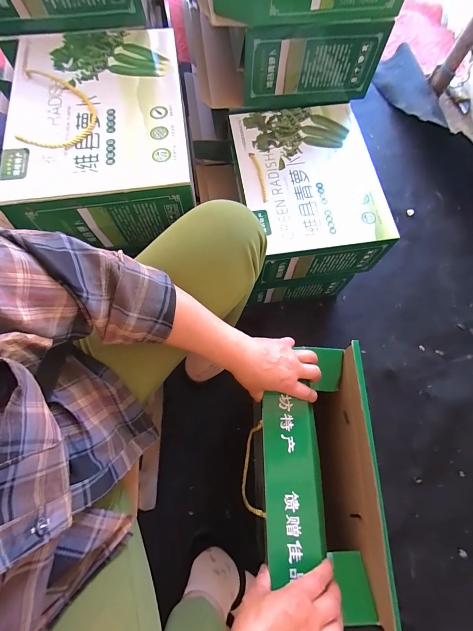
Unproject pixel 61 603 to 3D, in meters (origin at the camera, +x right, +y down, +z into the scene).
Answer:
(-0.177, 0.291, 0.293)

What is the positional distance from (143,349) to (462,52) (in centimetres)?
130.0

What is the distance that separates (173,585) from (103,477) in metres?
0.401

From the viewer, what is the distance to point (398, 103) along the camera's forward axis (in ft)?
3.282

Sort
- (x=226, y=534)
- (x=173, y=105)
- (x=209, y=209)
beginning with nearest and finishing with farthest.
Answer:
(x=209, y=209) < (x=173, y=105) < (x=226, y=534)

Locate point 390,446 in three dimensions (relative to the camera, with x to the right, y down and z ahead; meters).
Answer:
(0.350, 0.298, 0.660)

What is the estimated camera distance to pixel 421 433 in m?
0.663

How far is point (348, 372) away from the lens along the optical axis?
47.3 cm

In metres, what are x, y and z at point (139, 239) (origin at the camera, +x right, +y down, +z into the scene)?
(-0.163, -0.128, 0.489)

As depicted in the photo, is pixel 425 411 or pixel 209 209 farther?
pixel 425 411

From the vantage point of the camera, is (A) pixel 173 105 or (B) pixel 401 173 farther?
(B) pixel 401 173

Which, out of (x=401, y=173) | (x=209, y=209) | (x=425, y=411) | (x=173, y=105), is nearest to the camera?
(x=209, y=209)

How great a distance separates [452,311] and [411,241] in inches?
8.81

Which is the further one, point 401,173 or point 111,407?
point 401,173

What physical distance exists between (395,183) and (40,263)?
103.1 centimetres

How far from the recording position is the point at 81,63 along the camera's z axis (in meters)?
0.479

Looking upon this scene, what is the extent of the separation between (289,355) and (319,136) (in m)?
0.497

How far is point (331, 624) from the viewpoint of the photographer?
326 mm

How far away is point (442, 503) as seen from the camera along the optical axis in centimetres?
62.8

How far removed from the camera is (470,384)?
2.271 feet

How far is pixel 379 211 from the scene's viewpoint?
22.05 inches

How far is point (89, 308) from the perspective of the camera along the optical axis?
0.904 ft

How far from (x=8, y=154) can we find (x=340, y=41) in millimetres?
606
